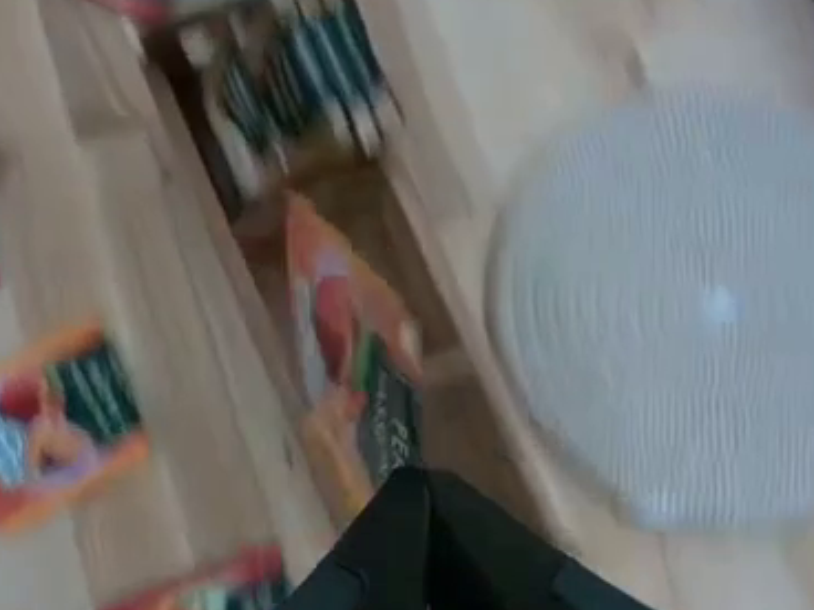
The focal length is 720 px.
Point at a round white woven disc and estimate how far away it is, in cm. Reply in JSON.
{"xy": [708, 308], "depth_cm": 31.3}
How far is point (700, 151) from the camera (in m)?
0.324
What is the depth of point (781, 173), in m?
0.324
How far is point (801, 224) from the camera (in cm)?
32.1
